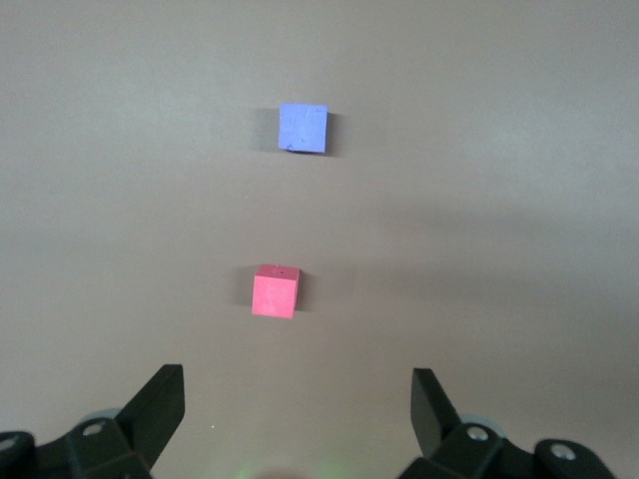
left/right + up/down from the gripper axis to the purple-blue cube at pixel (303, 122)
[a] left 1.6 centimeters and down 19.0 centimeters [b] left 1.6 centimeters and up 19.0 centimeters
b
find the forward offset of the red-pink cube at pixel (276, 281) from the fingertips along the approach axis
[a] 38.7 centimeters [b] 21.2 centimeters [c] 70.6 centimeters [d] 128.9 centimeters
a
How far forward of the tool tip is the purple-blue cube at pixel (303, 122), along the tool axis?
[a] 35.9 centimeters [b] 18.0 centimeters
a
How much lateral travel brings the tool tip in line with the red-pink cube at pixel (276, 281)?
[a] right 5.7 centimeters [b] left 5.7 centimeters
b
